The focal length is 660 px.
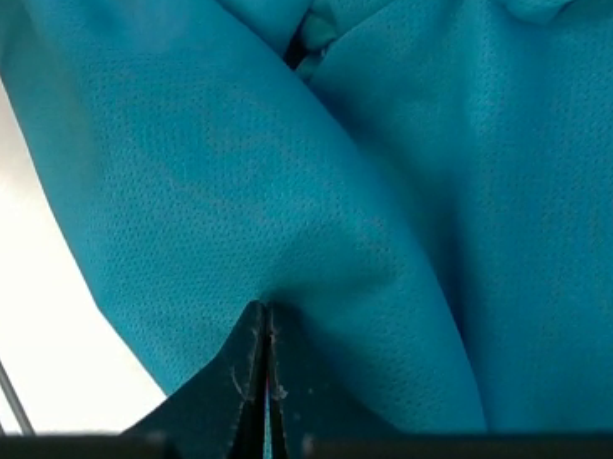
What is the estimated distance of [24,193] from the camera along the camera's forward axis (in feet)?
0.785

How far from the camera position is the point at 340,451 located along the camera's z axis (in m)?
0.034

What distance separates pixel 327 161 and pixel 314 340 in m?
0.038

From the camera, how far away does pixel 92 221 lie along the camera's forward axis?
153mm

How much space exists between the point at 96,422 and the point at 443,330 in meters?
0.135

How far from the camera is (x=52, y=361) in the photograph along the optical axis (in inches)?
8.99

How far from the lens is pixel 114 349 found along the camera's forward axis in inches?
8.36

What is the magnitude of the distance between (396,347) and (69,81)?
0.097 meters

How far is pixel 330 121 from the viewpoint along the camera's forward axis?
5.84 inches

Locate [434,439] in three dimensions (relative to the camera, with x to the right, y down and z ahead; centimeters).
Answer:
(0.7, 1.1, 3.4)

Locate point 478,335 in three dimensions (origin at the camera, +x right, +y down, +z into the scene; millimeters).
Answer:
(38, 24, 148)

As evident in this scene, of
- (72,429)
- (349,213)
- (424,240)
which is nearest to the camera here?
(349,213)

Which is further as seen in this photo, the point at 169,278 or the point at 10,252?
the point at 10,252

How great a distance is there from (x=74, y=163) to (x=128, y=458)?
0.451 ft

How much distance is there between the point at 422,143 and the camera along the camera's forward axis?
0.157m

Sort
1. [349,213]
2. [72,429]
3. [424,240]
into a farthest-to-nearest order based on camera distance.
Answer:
[72,429] > [424,240] > [349,213]

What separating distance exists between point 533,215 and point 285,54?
0.074 metres

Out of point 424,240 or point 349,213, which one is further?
point 424,240

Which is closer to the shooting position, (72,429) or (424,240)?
(424,240)

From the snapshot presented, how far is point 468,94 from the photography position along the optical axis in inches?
5.82

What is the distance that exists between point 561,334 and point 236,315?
0.228 ft

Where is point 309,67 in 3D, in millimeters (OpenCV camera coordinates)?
(0, -42, 169)

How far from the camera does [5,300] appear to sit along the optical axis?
244 millimetres
